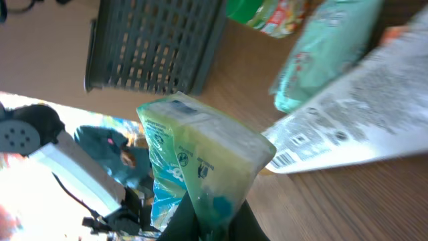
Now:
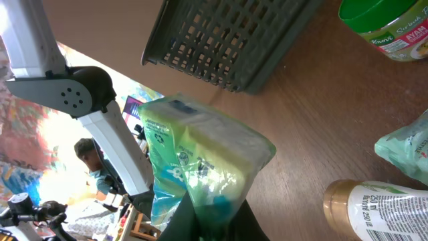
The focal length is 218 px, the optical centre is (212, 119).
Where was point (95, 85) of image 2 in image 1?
[40, 120]
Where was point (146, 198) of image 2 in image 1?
[121, 214]
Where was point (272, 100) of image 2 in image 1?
[212, 95]
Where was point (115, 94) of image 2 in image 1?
[63, 124]
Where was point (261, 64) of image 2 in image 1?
[197, 66]
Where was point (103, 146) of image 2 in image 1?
[63, 176]
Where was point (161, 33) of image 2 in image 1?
[96, 58]
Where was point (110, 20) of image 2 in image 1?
[45, 58]
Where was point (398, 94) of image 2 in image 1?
[284, 62]
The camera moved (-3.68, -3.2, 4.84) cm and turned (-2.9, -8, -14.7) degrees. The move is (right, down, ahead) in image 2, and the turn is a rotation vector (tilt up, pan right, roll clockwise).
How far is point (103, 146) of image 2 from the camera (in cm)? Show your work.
In image 1: (63, 176)
Lens distortion: small
With the camera's turn undone = (63, 176) rotated by (2.9, 8, 14.7) degrees = (98, 128)
Shift in y = 128 - 146 = -18 px
Pixels from centre = 128 - 119 = 9 px
Depth = (focal length × move down - pixels from centre × move ahead) / shift = (218 × (-3.2) - 9 × 4.84) / (-18) = (-697.6 - 43.56) / (-18) = -741.16 / (-18) = 41.2 cm
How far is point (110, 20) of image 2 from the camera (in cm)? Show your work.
In image 1: (45, 58)
Lens distortion: small
With the camera's turn undone = (45, 58) rotated by (2.9, 8, 14.7) degrees = (106, 17)
Shift in x = 106 - 110 = -4 px, too small to triangulate
Depth ≈ 80.3 cm
